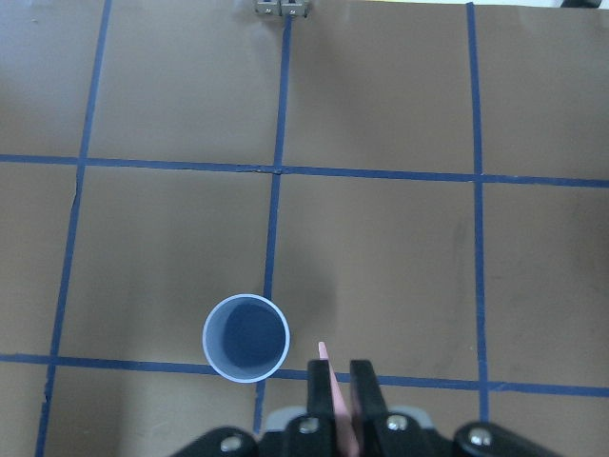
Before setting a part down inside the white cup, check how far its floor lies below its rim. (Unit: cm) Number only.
10.5
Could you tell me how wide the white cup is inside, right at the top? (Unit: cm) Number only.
7.3
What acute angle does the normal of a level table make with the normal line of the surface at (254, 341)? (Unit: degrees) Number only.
2
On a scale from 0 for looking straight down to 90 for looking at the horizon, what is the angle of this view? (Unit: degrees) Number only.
11
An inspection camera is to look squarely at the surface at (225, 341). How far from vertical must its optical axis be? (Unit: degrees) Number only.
84
